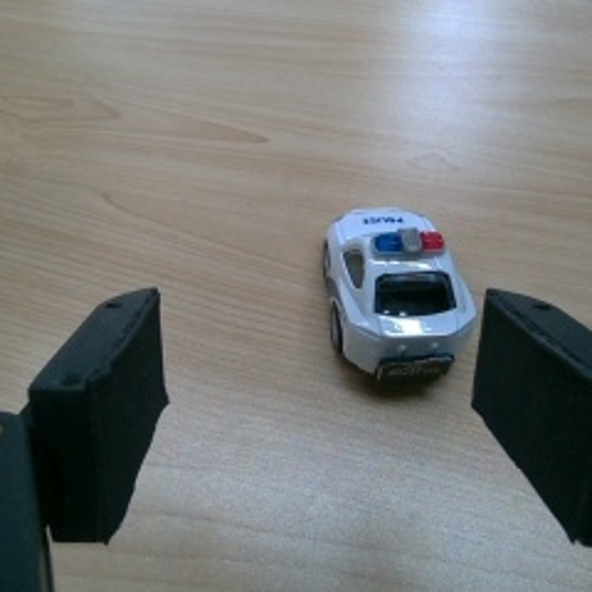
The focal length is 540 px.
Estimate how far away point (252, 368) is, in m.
0.175
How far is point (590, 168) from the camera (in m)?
0.228
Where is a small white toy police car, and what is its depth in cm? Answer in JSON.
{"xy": [398, 292], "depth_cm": 15.7}
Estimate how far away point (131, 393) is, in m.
0.084
